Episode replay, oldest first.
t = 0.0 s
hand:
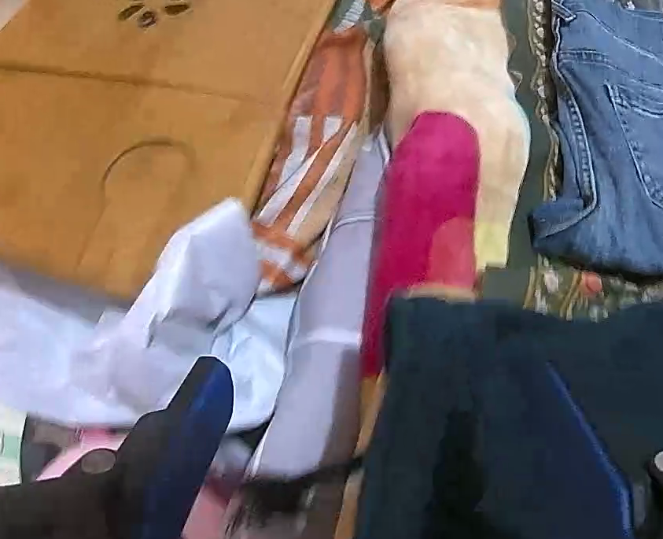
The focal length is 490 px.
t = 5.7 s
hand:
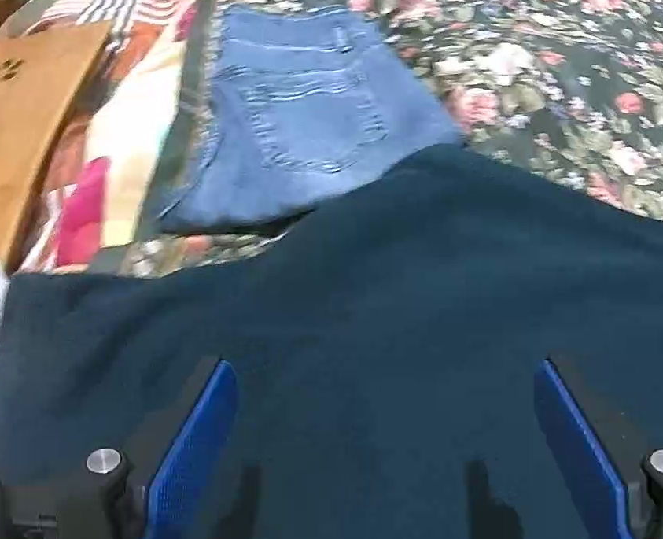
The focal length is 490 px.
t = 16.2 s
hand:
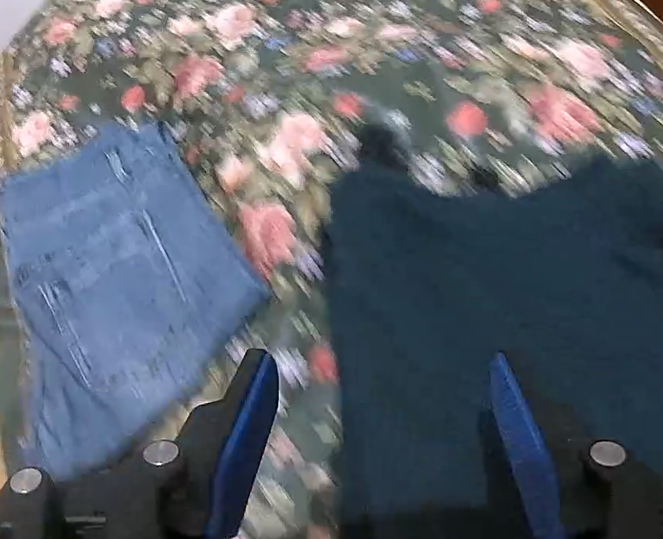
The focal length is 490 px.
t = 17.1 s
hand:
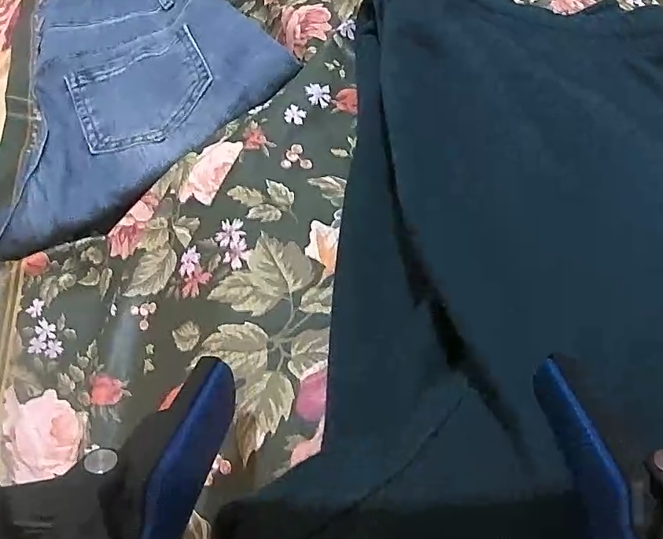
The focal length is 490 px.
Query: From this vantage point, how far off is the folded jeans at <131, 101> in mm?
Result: Somewhere near 328 millimetres.
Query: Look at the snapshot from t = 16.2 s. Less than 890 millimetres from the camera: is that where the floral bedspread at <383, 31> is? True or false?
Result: True.
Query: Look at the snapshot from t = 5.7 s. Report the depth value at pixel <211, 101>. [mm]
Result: Roughly 432 millimetres.
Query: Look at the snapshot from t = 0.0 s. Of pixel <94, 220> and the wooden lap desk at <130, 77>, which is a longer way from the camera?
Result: Probably the wooden lap desk at <130, 77>.
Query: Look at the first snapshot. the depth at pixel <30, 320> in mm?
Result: Depth: 334 millimetres.
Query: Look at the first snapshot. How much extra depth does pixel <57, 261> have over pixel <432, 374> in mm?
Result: by 113 millimetres
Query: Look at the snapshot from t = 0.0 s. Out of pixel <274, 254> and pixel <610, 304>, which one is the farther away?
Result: Pixel <274, 254> lies farther out.
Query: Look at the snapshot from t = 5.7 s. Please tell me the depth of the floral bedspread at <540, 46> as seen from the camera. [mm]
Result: About 388 millimetres from the camera.
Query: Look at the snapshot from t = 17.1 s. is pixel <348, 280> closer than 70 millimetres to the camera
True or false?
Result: False.
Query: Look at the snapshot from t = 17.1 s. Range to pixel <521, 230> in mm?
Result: I'd say 163 millimetres.
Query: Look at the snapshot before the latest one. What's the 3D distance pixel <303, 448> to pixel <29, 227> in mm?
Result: Roughly 330 millimetres in a straight line.
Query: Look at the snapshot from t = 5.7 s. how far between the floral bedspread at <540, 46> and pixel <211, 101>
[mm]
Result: Around 318 millimetres.
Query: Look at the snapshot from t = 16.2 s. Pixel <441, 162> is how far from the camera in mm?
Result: Estimated at 313 millimetres.
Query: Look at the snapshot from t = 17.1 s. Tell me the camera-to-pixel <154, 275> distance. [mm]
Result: Maybe 234 millimetres.
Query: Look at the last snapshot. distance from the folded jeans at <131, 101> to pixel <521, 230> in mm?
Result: ~297 millimetres
